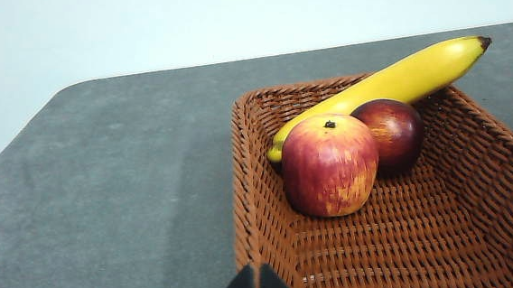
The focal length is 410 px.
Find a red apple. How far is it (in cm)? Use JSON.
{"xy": [329, 151], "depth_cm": 27.1}
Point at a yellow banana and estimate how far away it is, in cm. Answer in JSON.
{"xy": [432, 69], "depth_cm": 33.5}
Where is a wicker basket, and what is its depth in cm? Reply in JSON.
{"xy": [427, 272], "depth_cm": 25.5}
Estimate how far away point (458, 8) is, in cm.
67.7
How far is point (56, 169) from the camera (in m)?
0.436
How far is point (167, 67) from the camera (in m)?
0.686
